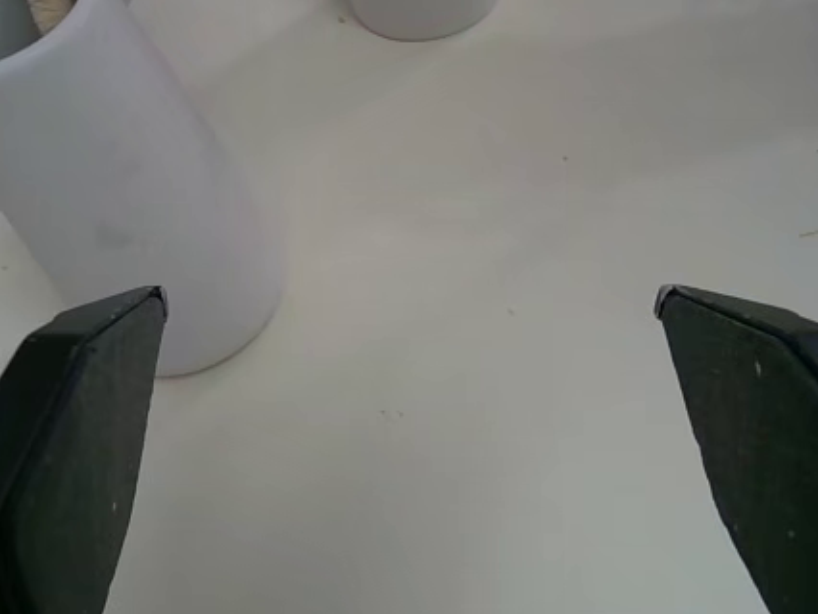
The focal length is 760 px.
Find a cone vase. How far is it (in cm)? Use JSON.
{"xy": [98, 164], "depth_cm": 21.0}
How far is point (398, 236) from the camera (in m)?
0.30
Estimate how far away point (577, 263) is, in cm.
27.8
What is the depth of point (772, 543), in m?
0.08
